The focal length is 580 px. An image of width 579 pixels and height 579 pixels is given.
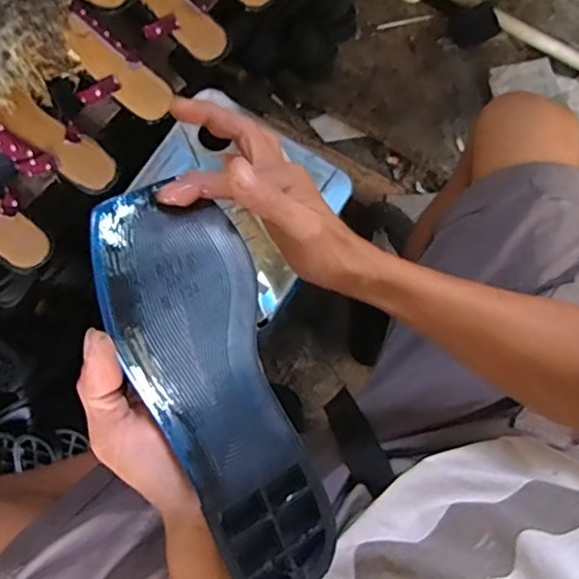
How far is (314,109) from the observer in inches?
39.85

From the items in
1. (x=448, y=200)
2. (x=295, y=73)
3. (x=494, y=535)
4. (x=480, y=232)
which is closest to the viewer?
(x=494, y=535)

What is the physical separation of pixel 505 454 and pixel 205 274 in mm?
274

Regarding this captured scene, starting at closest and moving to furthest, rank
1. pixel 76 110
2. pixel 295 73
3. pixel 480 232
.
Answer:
pixel 480 232
pixel 76 110
pixel 295 73

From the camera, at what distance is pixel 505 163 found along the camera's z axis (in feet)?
1.841

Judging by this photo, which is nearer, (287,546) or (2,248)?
(287,546)

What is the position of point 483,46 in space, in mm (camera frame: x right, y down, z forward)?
(347, -437, 1001)

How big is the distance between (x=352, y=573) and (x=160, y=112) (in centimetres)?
54.1

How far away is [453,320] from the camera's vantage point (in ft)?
1.302

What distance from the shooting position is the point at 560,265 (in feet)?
1.704

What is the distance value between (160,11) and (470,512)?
640mm

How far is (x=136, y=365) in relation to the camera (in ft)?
1.043

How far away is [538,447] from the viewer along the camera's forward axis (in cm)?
45.1

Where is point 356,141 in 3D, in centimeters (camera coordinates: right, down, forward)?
(12.1, -26.6, 102.0)

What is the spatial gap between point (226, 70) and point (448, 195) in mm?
544

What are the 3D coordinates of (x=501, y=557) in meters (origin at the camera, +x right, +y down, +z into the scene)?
(0.118, 0.148, 0.333)

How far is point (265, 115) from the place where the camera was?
1033mm

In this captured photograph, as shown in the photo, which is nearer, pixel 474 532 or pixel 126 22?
pixel 474 532

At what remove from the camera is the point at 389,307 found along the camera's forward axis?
40.2 cm

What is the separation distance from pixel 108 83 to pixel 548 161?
1.638 ft

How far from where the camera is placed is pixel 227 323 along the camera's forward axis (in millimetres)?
332

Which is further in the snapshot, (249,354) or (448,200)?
(448,200)

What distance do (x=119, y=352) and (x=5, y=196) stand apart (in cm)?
43.0
